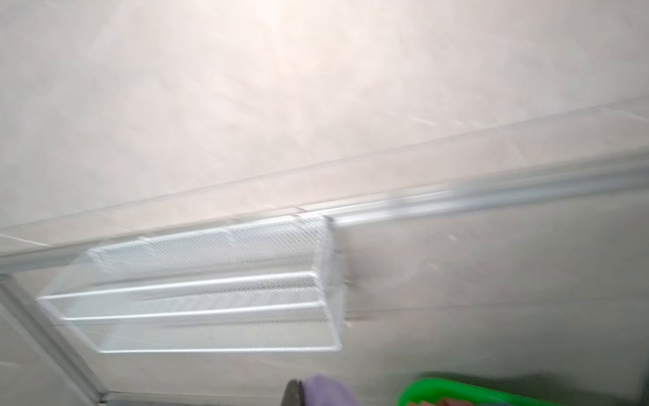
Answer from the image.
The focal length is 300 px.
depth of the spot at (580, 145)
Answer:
34 centimetres
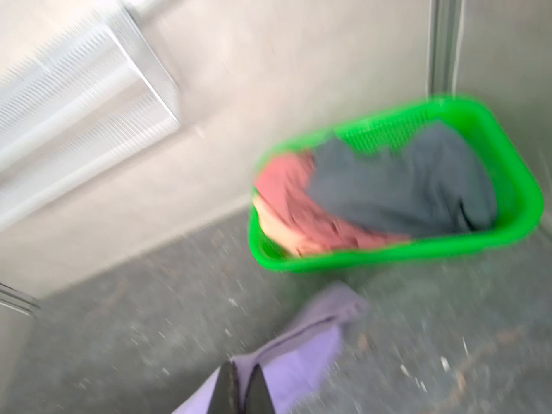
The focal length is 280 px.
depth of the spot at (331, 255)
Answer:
41 centimetres
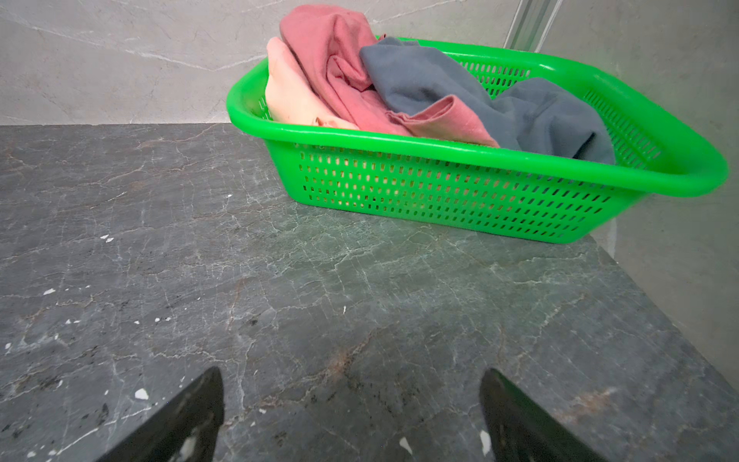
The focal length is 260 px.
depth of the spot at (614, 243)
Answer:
29 centimetres
